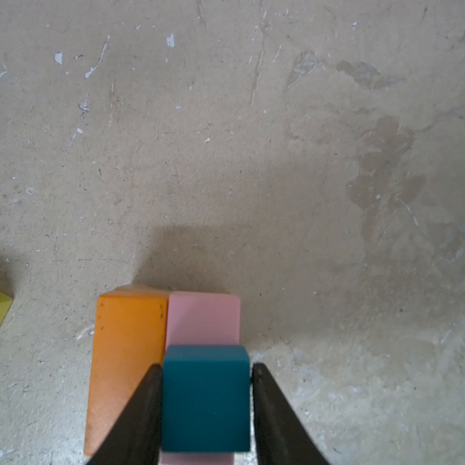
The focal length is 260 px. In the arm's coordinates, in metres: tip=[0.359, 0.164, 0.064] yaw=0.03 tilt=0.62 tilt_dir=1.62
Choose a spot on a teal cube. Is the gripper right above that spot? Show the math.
Teal cube: at (205, 398)
Spot straight below the gripper: (203, 380)
Offset right in the image ~ 0.001 m
Offset up in the image ~ -0.003 m
Image right, in the arm's axes = (cos(yaw), sin(yaw)) = (cos(0.03), sin(0.03)) = (1.000, 0.030)
Image up, in the arm's axes = (-sin(yaw), cos(yaw)) = (-0.030, 1.000)
Move = offset right * image right + offset up * image up = 0.001 * (1.000, 0.030) + (-0.003) * (-0.030, 1.000) = (0.001, -0.003) m
Goal = tip + move = (0.359, 0.164) + (0.001, -0.003) = (0.360, 0.161) m
Length of the move = sqrt(0.001**2 + (-0.003)**2) = 0.003 m
Lined up (within 0.02 m)? 0.003 < 0.02, so yes
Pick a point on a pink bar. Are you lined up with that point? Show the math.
Pink bar: at (204, 318)
Spot straight below the gripper: (203, 380)
Offset right in the image ~ 0.000 m
Offset up in the image ~ 0.019 m
Image right, in the arm's axes = (cos(yaw), sin(yaw)) = (cos(0.03), sin(0.03)) = (1.000, 0.030)
Image up, in the arm's axes = (-sin(yaw), cos(yaw)) = (-0.030, 1.000)
Move = offset right * image right + offset up * image up = 0.000 * (1.000, 0.030) + 0.019 * (-0.030, 1.000) = (-0.001, 0.019) m
Goal = tip + move = (0.359, 0.164) + (-0.001, 0.019) = (0.358, 0.183) m
Length of the move = sqrt((-0.001)**2 + 0.019**2) = 0.019 m
Lined up (within 0.02 m)? 0.019 < 0.02, so yes
